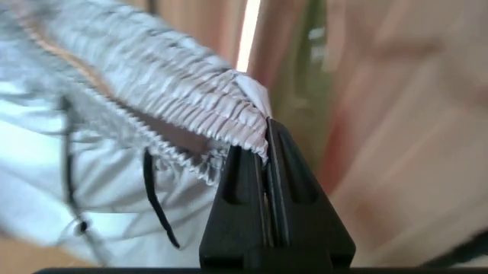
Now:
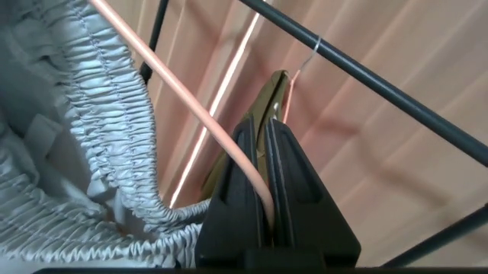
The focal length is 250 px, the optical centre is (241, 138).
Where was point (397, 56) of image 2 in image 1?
out of view
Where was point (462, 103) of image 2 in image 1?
out of view
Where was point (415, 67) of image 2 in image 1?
out of view
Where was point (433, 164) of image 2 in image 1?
out of view
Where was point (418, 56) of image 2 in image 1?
out of view
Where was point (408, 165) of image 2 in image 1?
out of view
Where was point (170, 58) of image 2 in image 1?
[178, 19]
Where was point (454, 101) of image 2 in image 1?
out of view
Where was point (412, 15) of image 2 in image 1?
out of view
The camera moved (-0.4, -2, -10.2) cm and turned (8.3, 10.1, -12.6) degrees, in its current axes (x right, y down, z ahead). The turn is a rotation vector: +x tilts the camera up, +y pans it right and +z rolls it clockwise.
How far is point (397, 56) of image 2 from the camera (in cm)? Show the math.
Match in image 1: out of view, so can't triangulate
Depth by eye ≈ 50.5 cm
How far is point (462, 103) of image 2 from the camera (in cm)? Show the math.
Match in image 1: out of view, so can't triangulate
Depth by eye ≈ 47.9 cm
